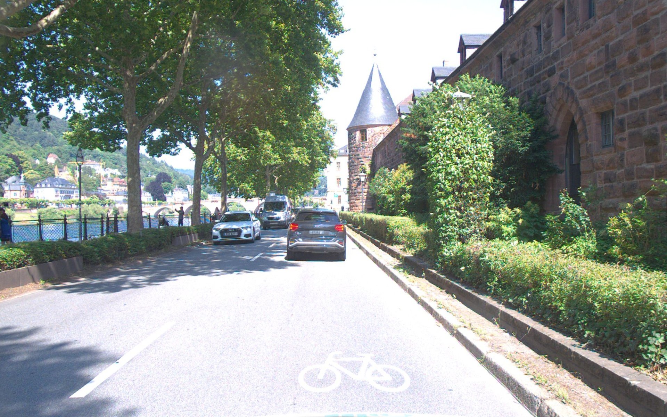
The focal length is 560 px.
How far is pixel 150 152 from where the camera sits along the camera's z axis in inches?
1893

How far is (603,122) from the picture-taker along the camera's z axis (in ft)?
56.7

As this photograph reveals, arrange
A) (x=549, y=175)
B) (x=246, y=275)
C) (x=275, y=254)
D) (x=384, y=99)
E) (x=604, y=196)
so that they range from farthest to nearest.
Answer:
1. (x=384, y=99)
2. (x=549, y=175)
3. (x=275, y=254)
4. (x=604, y=196)
5. (x=246, y=275)

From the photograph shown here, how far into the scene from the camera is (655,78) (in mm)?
14224

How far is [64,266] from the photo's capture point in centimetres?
1332

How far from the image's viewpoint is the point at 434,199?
10942mm

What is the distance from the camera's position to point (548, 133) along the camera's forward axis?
1992 centimetres

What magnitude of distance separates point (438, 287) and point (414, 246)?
17.6 ft

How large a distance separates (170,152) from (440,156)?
4570 cm

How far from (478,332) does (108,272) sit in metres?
11.2

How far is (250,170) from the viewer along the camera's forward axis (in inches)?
2932

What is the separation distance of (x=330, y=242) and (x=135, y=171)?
534 inches

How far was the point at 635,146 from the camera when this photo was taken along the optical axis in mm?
15162

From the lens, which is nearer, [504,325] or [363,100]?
[504,325]

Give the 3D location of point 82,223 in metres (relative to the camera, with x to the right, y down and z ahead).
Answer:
(-12.94, 0.87, 28.32)

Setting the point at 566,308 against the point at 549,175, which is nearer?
the point at 566,308

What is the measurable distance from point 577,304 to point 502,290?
2.20 m

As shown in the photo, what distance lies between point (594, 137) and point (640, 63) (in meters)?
3.01

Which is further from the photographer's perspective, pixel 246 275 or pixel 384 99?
pixel 384 99

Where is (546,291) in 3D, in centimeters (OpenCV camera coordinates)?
(222, 87, 598)

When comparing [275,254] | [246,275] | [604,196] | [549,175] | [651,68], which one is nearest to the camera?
[246,275]

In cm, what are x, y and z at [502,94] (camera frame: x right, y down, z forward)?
(634, -408, 2173)

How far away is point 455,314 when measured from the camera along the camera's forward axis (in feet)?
24.0
